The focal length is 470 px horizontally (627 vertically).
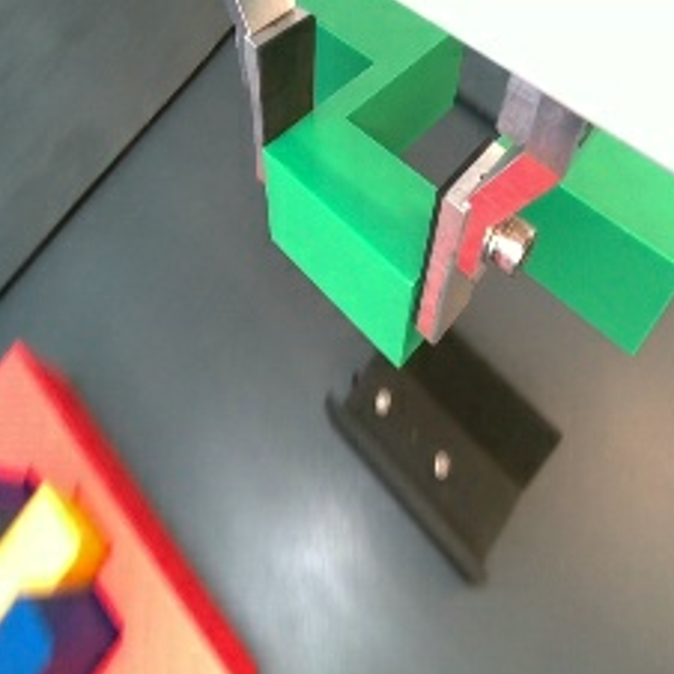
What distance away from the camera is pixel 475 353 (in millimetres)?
304

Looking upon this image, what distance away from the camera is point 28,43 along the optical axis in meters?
0.367

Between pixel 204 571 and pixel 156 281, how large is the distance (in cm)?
17.8

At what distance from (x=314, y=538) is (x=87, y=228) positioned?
28.4 centimetres

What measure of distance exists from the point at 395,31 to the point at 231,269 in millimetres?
223

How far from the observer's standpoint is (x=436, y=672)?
0.291m

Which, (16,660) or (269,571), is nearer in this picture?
(16,660)

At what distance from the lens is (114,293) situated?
0.384 meters

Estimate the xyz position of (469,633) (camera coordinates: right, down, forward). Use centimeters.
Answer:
(8.3, 13.9, 29.5)

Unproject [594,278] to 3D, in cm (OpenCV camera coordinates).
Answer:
(8.6, -1.5, 15.7)

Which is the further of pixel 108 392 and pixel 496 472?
pixel 108 392

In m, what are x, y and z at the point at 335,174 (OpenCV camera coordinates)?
(-0.001, -0.040, 0.153)

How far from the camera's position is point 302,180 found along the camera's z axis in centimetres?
15.1

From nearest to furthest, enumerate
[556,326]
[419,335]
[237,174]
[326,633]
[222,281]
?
1. [419,335]
2. [326,633]
3. [556,326]
4. [222,281]
5. [237,174]

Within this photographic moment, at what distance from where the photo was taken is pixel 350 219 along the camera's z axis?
5.64 inches

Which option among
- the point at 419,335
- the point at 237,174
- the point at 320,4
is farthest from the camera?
the point at 237,174

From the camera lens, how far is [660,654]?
28.3 cm

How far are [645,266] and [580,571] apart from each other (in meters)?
0.209

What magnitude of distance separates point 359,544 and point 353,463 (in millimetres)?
40

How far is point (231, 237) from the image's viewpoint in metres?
0.389

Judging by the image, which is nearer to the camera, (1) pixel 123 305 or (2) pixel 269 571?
(2) pixel 269 571

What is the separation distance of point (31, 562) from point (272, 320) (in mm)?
192

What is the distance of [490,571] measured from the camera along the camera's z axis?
30.3 centimetres
